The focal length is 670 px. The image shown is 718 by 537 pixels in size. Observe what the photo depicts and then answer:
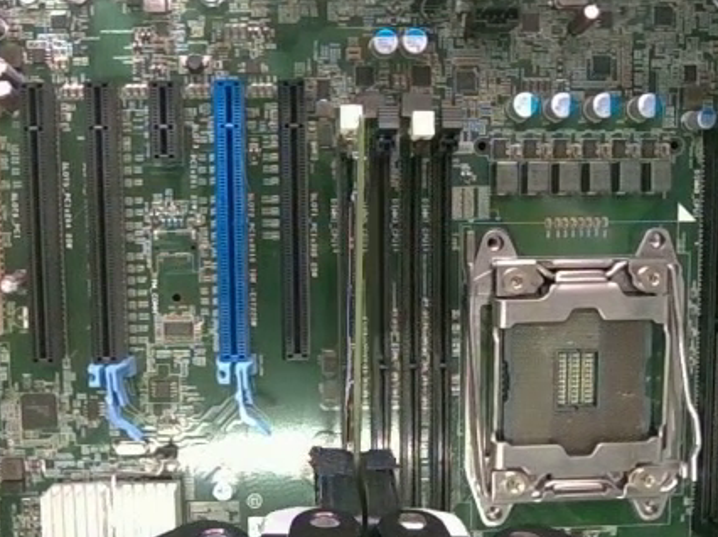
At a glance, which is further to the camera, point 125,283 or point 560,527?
point 560,527

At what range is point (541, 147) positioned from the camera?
0.749 feet

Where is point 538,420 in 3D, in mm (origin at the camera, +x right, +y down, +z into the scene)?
(62, 53, 233)

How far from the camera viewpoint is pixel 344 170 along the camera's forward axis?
0.726ft

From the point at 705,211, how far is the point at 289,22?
0.157 meters

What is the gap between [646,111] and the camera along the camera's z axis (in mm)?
222

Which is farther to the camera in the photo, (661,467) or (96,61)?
(661,467)

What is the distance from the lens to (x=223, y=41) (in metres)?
0.217

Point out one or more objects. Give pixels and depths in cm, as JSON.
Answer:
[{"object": "empty processor socket", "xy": [580, 366], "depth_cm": 23.3}, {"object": "ram", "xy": [358, 290], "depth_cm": 21.7}, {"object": "white latch", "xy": [349, 120], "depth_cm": 20.4}]

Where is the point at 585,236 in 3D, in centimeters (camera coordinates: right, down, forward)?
(7.8, -1.1, 23.2)

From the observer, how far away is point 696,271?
0.779ft

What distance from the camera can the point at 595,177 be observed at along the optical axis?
22.6 cm

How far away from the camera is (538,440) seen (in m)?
0.233

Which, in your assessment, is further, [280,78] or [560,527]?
[560,527]

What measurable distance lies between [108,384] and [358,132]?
113mm

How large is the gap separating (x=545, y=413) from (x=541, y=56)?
12.2 centimetres

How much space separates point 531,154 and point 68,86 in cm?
15.6

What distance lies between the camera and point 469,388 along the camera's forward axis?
231 millimetres
